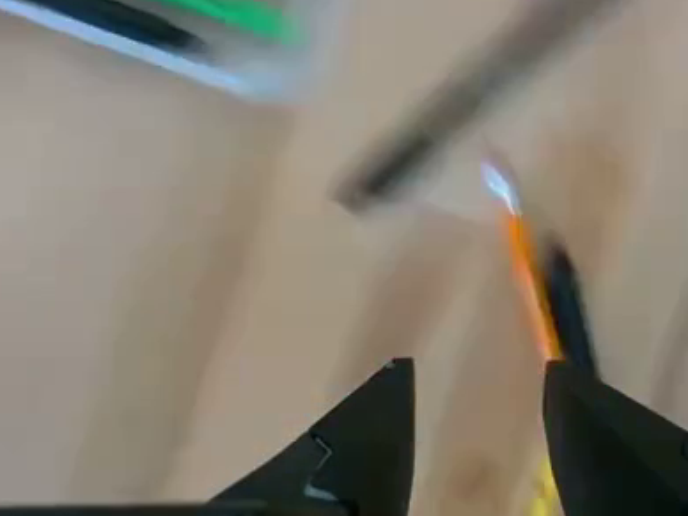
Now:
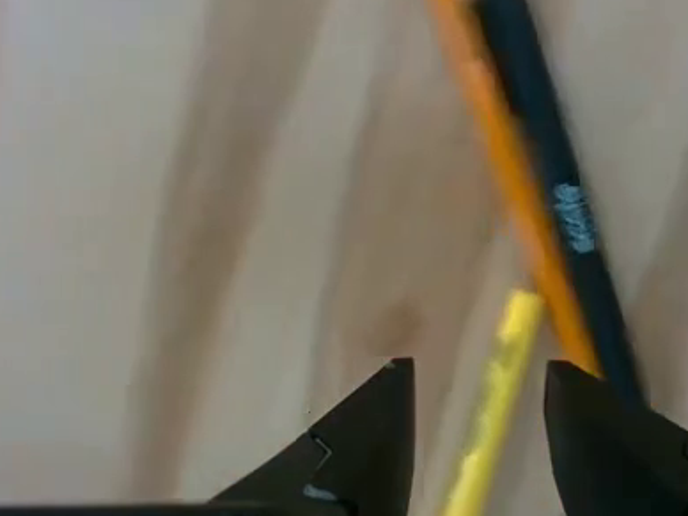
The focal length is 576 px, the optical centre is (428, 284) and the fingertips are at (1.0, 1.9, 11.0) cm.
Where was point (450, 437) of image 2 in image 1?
out of view
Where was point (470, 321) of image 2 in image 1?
[522, 469]
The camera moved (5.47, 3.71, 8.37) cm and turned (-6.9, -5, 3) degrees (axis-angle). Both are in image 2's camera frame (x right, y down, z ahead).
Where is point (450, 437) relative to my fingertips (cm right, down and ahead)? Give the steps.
Same point in image 1: out of view, so can't triangulate
Depth ~ 18.0 cm
Right of the camera = (x - centre x) * depth / focal length = (450 - 428) * 18.0 / 576 = 0.7 cm
Down from the camera = (y - centre y) * depth / focal length = (437 - 284) * 18.0 / 576 = 4.8 cm
From the fingertips = (right, down, depth) - fingertips = (0.7, 4.8, 18.0) - (1.0, 1.9, 11.0) = (-0.3, 2.9, 7.0) cm
Would closing now pinch that exact spot? no
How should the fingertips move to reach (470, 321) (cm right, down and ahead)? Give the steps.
Same point in image 1: (522, 469)
Lens distortion: small
Corrected for the turn = (522, 469) rotated by (6.9, 5, -3) degrees = (579, 391)
Disparity in x = 579 - 470 = 109 px
Pixels from centre = 579 - 428 = 151 px
Depth = (focal length * move right - pixels from centre * move ahead) / disparity = (576 * 5.47 - 151 * 8.37) / 109 = (3150.72 - 1263.87) / 109 = 1886.85 / 109 = 17.3 cm
Right of the camera = (x - centre x) * depth / focal length = (470 - 428) * 17.3 / 576 = 1.3 cm
Down from the camera = (y - centre y) * depth / focal length = (321 - 284) * 17.3 / 576 = 1.1 cm
From the fingertips = (right, down, depth) - fingertips = (1.3, 1.1, 17.3) - (1.0, 1.9, 11.0) = (0.3, -0.8, 6.3) cm
Would closing now pinch that exact spot? no
